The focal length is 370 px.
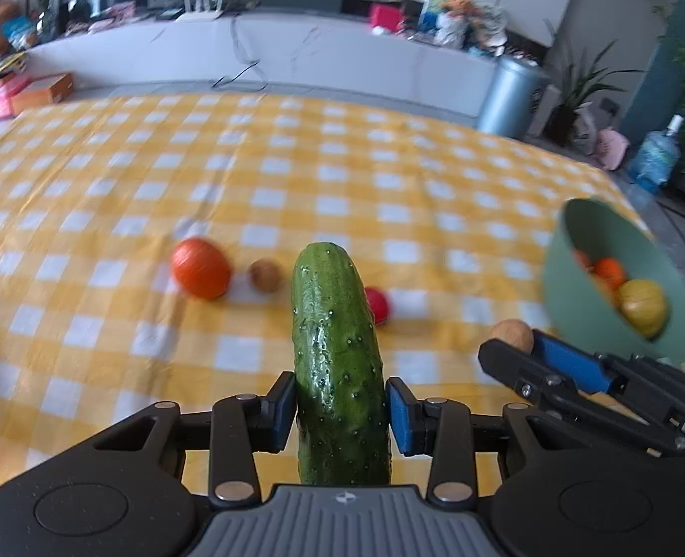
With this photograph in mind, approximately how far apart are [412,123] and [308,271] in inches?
17.78

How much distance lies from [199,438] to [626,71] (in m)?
2.607

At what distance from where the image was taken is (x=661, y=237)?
1430 millimetres

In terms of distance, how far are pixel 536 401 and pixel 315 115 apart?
471 mm

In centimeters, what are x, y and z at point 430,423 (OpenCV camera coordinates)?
(2.5, 4.1, 9.9)

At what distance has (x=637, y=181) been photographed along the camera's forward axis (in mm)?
1833

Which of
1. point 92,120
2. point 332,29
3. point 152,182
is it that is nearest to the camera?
point 152,182

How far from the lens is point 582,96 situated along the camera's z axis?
5.160 ft

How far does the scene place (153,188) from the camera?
34.2 cm

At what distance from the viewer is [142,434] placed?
0.256ft

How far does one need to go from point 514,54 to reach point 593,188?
1.508m

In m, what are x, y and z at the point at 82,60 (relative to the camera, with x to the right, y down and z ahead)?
(-1.296, -1.110, 1.278)

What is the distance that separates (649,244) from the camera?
31.8 centimetres

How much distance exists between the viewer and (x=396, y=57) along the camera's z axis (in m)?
1.475

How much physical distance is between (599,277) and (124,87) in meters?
1.956

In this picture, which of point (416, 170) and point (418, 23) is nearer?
point (416, 170)

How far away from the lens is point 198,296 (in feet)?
0.846

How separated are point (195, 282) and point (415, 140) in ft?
1.224

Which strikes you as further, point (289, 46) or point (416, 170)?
point (289, 46)

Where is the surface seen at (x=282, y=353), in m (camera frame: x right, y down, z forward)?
(-0.041, 0.051, 0.251)

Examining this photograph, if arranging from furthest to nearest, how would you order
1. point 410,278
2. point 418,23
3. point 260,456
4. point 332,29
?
point 418,23, point 332,29, point 410,278, point 260,456

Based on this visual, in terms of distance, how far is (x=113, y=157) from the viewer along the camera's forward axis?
14.61 inches

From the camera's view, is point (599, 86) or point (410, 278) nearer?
point (410, 278)
